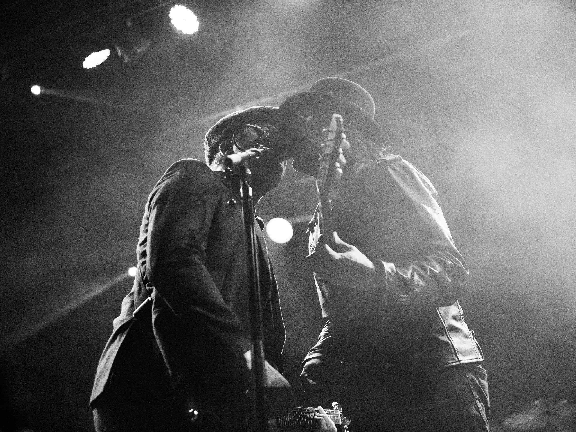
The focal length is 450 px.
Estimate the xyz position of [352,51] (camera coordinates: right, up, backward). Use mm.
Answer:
(866, 2215, -6046)

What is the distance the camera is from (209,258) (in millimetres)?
2242

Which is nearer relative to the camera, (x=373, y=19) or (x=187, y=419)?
(x=187, y=419)

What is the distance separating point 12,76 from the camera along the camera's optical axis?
595 cm

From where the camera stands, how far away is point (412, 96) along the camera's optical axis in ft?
20.2

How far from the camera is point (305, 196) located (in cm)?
690

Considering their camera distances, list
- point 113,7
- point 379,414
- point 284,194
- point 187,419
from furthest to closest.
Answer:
1. point 284,194
2. point 113,7
3. point 379,414
4. point 187,419

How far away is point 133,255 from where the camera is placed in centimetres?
734

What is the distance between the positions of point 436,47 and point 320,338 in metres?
4.45

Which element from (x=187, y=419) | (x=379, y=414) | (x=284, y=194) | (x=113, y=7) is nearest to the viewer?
(x=187, y=419)

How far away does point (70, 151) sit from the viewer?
705 centimetres

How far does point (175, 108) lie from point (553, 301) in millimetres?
5848

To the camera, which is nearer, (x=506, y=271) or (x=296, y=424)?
(x=296, y=424)

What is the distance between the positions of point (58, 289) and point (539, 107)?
770 cm

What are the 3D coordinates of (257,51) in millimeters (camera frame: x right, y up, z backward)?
(-414, 2199, -6004)

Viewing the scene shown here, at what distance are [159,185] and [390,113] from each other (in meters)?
4.65

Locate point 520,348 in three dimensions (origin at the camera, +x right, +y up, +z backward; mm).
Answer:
(3086, -1765, -5959)

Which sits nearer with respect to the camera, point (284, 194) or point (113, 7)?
point (113, 7)

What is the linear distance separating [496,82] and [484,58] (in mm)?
374

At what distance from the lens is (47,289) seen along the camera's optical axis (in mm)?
7397

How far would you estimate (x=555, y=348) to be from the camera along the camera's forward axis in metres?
5.90

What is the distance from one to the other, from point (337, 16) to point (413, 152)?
2.09 meters

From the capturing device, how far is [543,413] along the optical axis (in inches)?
216
